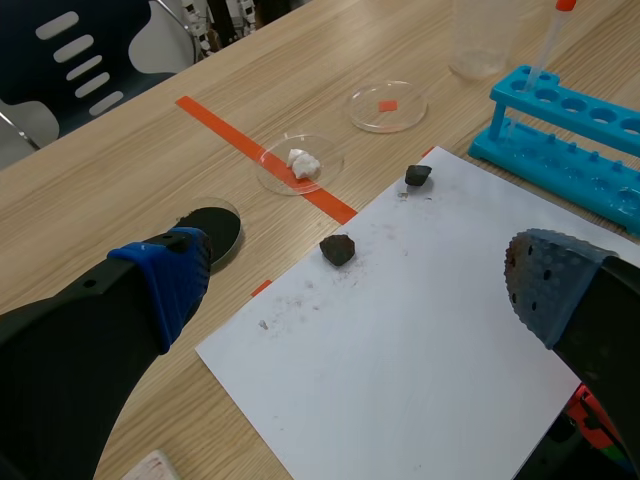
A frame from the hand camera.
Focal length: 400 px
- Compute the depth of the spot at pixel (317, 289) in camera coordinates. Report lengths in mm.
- 317 millimetres
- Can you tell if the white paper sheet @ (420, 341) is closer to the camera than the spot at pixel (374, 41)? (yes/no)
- yes
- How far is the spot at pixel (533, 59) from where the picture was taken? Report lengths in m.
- 0.469 metres
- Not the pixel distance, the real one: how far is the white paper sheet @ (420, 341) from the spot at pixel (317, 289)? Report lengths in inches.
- 3.5 inches
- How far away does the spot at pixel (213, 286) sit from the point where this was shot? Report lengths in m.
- 0.333 metres
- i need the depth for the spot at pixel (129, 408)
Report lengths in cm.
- 27.8 centimetres
